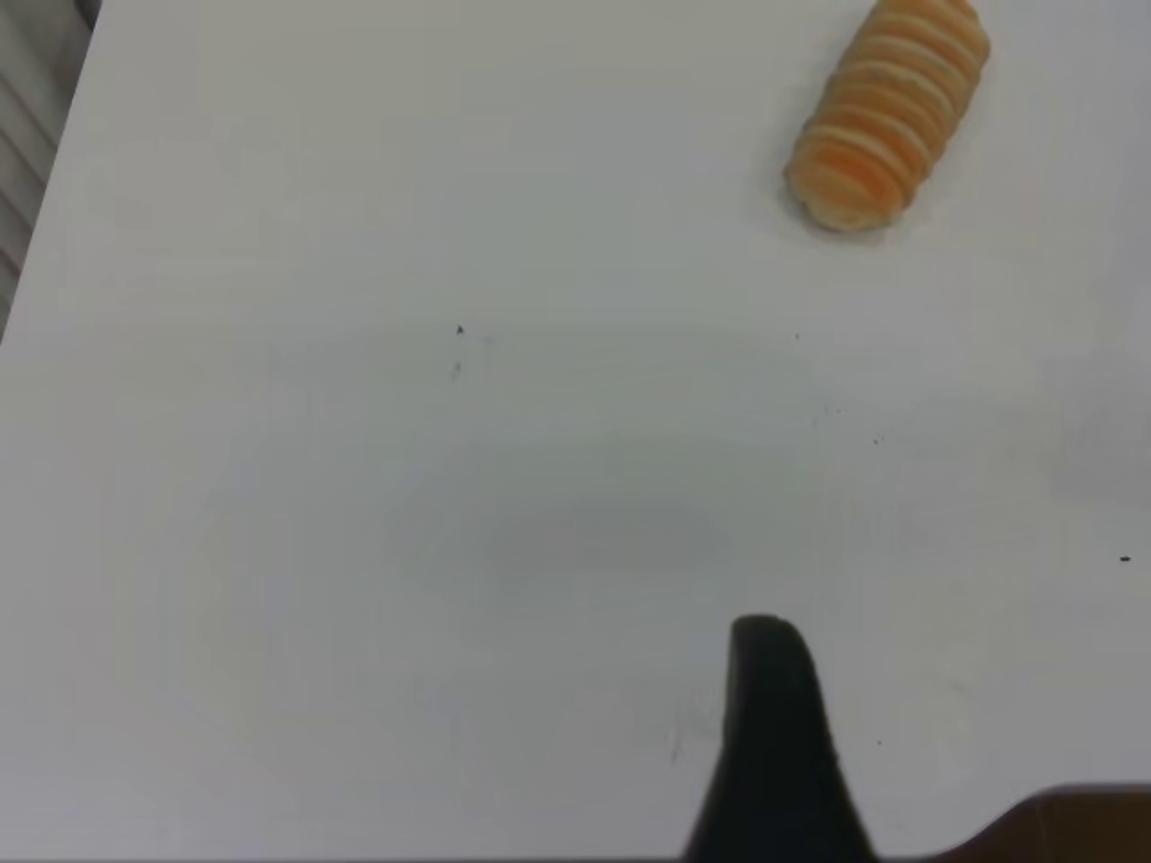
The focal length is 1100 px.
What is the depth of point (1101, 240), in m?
0.515
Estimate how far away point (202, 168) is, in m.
0.557
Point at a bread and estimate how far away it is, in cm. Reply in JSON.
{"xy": [905, 80], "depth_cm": 51.3}
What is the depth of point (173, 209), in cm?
54.6
